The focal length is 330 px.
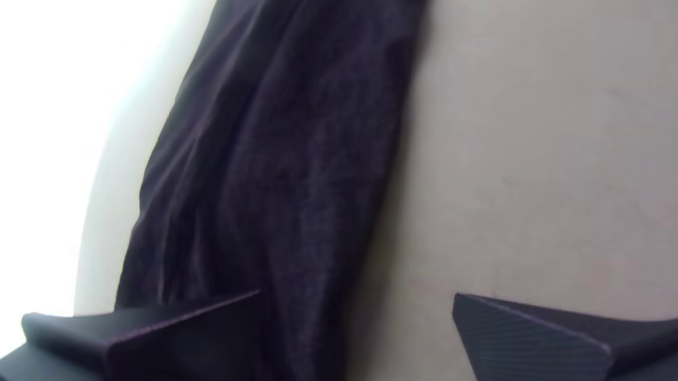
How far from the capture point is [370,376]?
0.464ft

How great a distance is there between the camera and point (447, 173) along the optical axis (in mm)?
149

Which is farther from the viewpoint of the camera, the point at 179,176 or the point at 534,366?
the point at 179,176

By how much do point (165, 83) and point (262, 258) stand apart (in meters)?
0.253

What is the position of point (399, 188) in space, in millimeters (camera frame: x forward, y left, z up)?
(159, -30, 1)

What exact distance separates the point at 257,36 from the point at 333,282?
170 mm

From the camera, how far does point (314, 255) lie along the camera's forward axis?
0.160 metres

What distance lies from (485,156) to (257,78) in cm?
14.8

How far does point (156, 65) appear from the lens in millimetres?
336

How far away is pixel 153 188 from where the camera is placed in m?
0.241

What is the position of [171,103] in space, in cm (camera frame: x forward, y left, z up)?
(28.7, 16.7, 9.0)

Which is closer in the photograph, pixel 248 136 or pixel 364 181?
pixel 364 181

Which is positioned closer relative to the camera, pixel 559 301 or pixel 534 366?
pixel 534 366

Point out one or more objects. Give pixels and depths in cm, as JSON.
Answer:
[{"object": "cloth", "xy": [306, 147], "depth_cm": 18.0}]

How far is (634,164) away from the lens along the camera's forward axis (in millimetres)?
106

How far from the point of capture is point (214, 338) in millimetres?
74

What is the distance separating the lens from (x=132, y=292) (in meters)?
0.229

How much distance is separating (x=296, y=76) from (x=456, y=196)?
0.119 m
